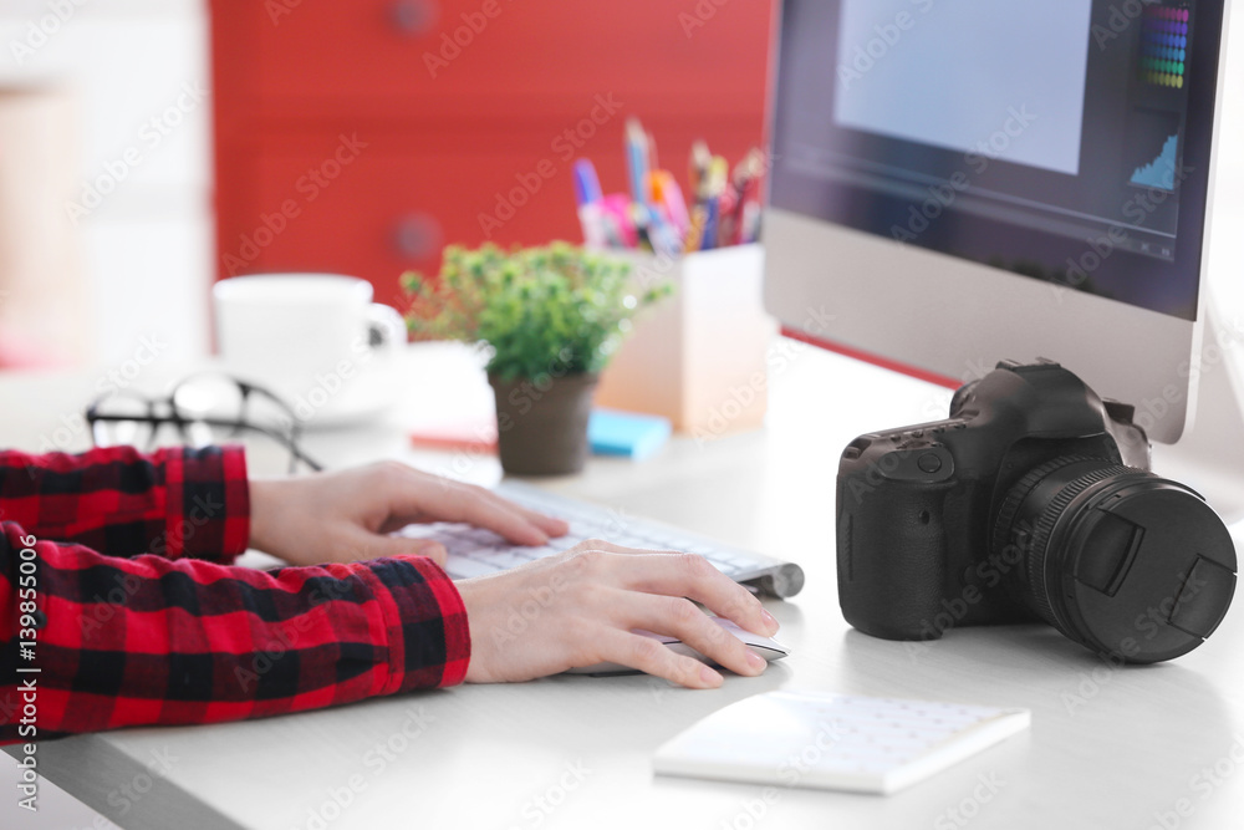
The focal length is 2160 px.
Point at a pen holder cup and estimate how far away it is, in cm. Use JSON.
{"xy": [698, 345], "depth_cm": 136.6}
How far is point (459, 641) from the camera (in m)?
0.92
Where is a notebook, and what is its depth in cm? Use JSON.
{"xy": [834, 739], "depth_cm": 86.0}
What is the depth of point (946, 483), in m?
0.96
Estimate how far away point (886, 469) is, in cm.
95.4
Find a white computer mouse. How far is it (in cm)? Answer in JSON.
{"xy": [686, 650], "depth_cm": 94.8}
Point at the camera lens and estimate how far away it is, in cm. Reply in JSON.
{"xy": [1116, 556], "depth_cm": 92.1}
